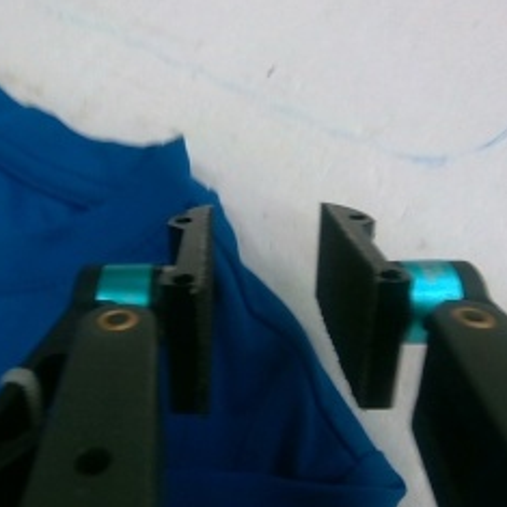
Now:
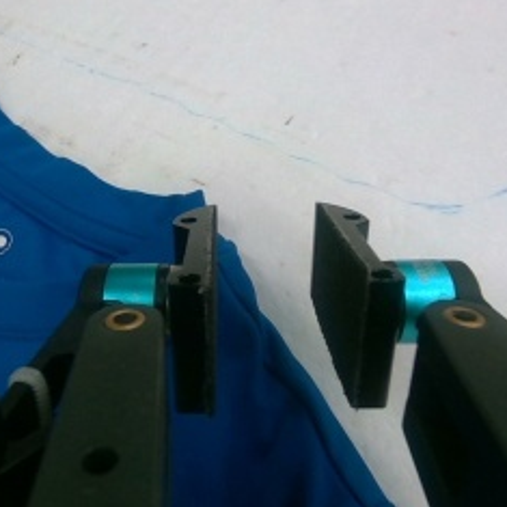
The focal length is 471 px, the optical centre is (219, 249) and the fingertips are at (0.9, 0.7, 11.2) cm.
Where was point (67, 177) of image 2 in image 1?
[37, 128]
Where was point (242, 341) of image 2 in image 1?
[226, 292]
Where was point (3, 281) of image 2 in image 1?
out of view
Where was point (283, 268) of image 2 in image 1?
[266, 220]
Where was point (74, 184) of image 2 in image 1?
[44, 135]
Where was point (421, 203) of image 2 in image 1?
[406, 155]
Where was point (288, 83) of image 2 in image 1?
[269, 32]
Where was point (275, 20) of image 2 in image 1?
out of view
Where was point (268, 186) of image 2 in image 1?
[250, 137]
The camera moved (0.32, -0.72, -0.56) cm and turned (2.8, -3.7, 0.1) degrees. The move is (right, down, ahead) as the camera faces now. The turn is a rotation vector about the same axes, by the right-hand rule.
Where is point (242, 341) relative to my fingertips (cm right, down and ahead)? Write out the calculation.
Same point in image 1: (226, 292)
Lens distortion: small
With the camera's turn undone = (226, 292) rotated by (-2.8, 3.7, -0.1) degrees = (257, 315)
Shift in y = 315 - 341 = -26 px
Pixels from centre = 315 - 249 = 66 px
Depth = (focal length * move down - pixels from centre * move ahead) / shift = (471 * (-0.72) - 66 * (-0.56)) / (-26) = (-339.12 - (-36.96)) / (-26) = -302.16 / (-26) = 11.6 cm
Right of the camera = (x - centre x) * depth / focal length = (242 - 219) * 11.6 / 471 = 0.6 cm
Down from the camera = (y - centre y) * depth / focal length = (341 - 249) * 11.6 / 471 = 2.3 cm
From the fingertips = (right, down, depth) - fingertips = (0.6, 2.3, 11.6) - (0.9, 0.7, 11.2) = (-0.3, 1.6, 0.4) cm
Between the fingers? maybe
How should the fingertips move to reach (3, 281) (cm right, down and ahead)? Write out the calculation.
Same point in image 1: out of view, so can't triangulate
Depth ≈ 13.8 cm
Right of the camera = (x - centre x) * depth / focal length = (3 - 219) * 13.8 / 471 = -6.3 cm
Down from the camera = (y - centre y) * depth / focal length = (281 - 249) * 13.8 / 471 = 0.9 cm
From the fingertips = (right, down, depth) - fingertips = (-6.3, 0.9, 13.8) - (0.9, 0.7, 11.2) = (-7.2, 0.2, 2.6) cm
Between the fingers? no
